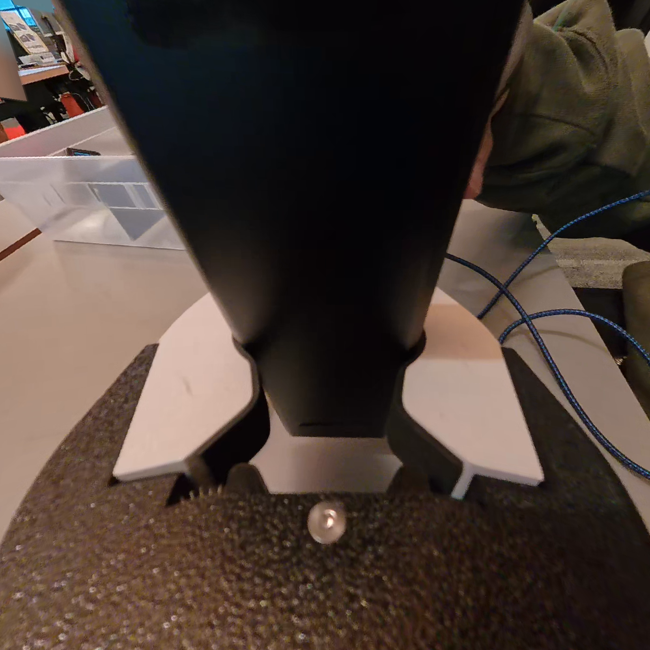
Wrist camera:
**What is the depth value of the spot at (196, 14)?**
3.4 cm

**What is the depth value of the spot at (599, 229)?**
25.2 cm

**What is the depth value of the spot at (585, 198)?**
22.5 cm

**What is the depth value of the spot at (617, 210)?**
23.1 cm

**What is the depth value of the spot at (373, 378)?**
9.3 cm

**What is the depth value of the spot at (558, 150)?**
18.5 cm

